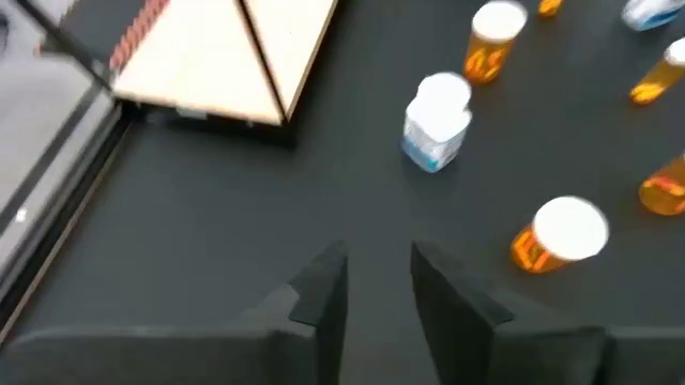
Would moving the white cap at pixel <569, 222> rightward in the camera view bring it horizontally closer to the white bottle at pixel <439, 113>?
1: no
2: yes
1
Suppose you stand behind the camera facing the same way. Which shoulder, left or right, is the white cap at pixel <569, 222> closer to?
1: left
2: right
2
